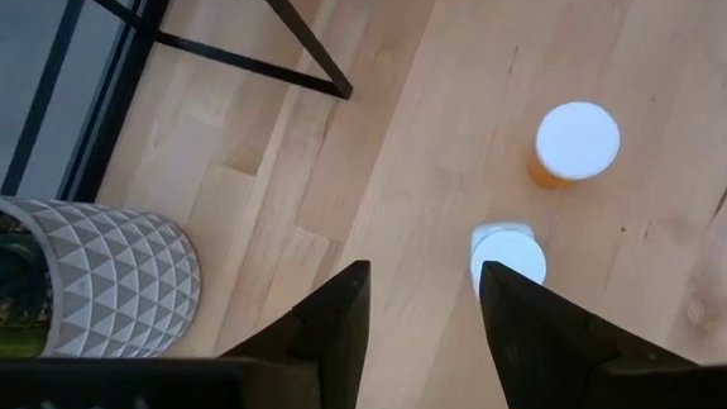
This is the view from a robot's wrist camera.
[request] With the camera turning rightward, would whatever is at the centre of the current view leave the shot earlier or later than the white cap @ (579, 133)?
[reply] earlier
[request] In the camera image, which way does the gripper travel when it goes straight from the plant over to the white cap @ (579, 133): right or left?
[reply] right
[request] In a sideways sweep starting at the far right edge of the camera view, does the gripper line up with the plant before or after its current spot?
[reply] after
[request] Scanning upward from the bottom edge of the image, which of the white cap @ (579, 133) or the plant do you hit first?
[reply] the plant
